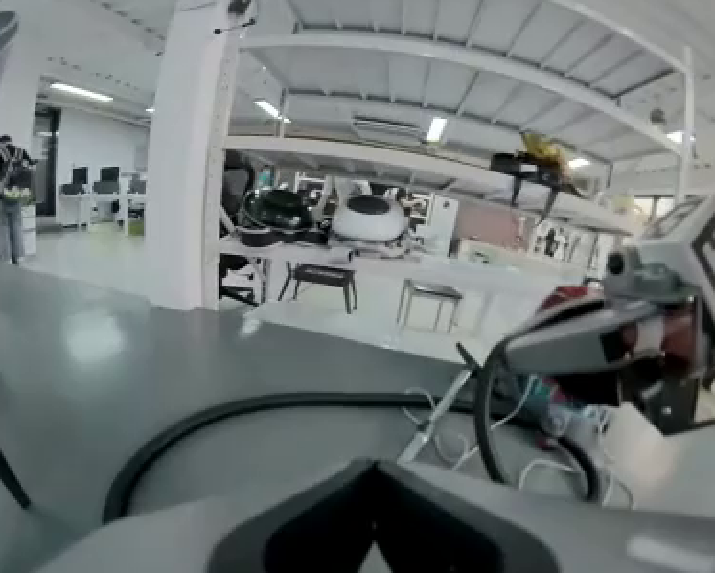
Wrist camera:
[request] Estimate depth: point column 382, row 96. Report lengths in cm.
[reply] 142.8 centimetres
[request] How far is point column 382, row 96 to point column 292, row 334 in cm?
[reply] 131.4 centimetres
[request] Which object lies further away from the lens, point column 137, row 119 or point column 451, row 171?
[reply] Point column 137, row 119
[request] I want to know how far point column 462, row 85 is from the camera. Report lengths in cm.
[reply] 110.6 centimetres
[request] Let me know the depth of point column 236, row 204. Report lengths in cm.
[reply] 156.9 centimetres
[request] How much is the distance from point column 551, row 161 to point column 451, row 171 in cm?
[reply] 42.0 centimetres
[request] How far into the scene is point column 292, row 334, counting from the camera in cm?
[reply] 111.3 centimetres
[request] How far back from the lens is point column 551, row 161 in cm?
[reply] 95.9 centimetres
